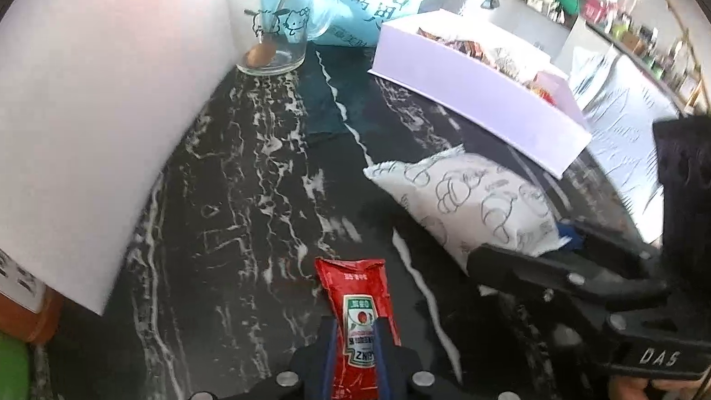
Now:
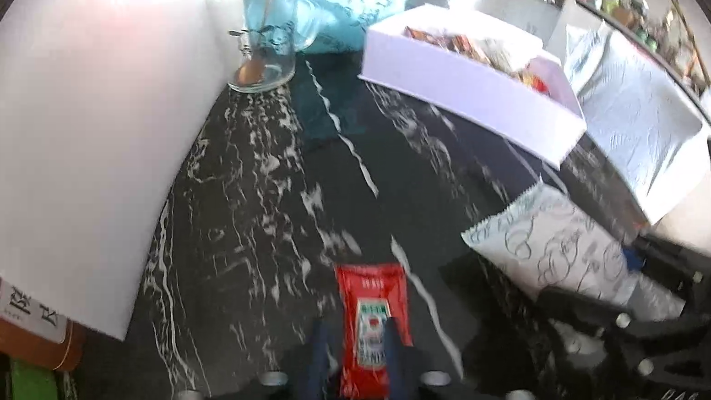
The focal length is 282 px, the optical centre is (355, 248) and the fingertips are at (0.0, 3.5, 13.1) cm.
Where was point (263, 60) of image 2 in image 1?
[275, 44]
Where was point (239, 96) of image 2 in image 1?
[246, 78]
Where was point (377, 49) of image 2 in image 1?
[390, 44]
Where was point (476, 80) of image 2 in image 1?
[486, 84]
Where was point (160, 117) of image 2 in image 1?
[165, 87]
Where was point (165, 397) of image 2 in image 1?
[140, 379]
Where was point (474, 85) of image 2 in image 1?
[483, 88]
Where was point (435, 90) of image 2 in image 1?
[444, 91]
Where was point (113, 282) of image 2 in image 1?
[98, 252]
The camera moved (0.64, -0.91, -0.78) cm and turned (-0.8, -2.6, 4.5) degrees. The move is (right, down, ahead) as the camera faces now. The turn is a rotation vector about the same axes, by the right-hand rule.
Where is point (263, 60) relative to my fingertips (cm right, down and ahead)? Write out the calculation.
Match in image 1: (275, 44)
Lens distortion: too large to triangulate
Depth ≈ 20.2 cm
Right of the camera ≈ -8.2 cm
Down from the camera ≈ -16.9 cm
From the fingertips = (right, down, depth) - fingertips = (-8.2, -16.9, 20.2) - (0.0, 3.5, 13.1) = (-8.2, -20.4, 7.1) cm
If I closed now, would that point be between the fingertips? no
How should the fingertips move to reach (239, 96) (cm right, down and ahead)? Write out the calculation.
Match in image 1: (246, 78)
Lens distortion: too large to triangulate
Depth ≈ 23.4 cm
Right of the camera ≈ -11.5 cm
Down from the camera ≈ -15.1 cm
From the fingertips = (right, down, depth) - fingertips = (-11.5, -15.1, 23.4) - (0.0, 3.5, 13.1) = (-11.5, -18.6, 10.3) cm
If I closed now, would that point be between the fingertips? no
